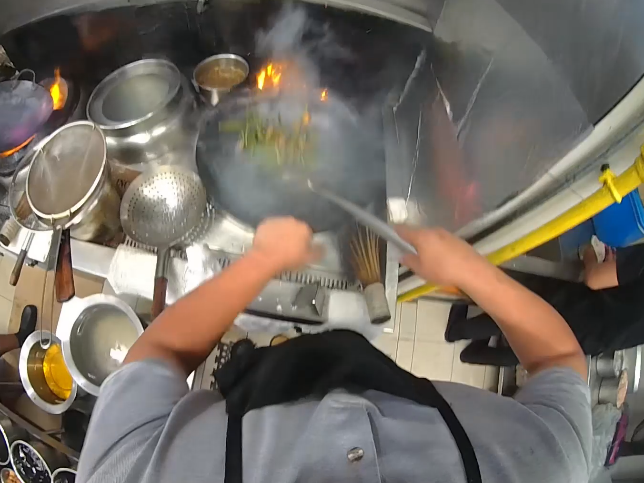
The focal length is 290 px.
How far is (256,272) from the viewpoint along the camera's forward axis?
40.4 centimetres

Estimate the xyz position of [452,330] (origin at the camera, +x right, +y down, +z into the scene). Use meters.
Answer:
(0.756, 0.492, 1.504)

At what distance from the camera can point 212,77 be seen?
2.704ft

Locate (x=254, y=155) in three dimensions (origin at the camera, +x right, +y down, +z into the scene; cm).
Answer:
(-16.9, -22.2, 71.8)

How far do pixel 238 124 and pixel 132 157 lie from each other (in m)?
0.405

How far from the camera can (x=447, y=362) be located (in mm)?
1448

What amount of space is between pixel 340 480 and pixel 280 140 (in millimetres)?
721

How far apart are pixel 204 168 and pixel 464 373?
1.701 m

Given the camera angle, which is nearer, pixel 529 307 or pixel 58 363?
pixel 529 307

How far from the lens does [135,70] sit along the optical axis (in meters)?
0.652

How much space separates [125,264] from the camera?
1.883 ft

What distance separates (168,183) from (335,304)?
0.541 m

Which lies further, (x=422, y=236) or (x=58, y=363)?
(x=58, y=363)

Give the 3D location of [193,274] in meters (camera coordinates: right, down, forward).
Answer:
(-0.268, 0.068, 0.570)

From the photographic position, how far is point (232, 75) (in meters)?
0.825

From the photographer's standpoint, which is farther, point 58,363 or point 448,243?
point 58,363

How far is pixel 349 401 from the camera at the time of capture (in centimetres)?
23.3

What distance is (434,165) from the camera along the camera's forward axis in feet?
2.184

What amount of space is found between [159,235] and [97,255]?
186 millimetres

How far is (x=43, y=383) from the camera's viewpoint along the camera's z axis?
54.0 cm

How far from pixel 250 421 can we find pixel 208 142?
57.1cm
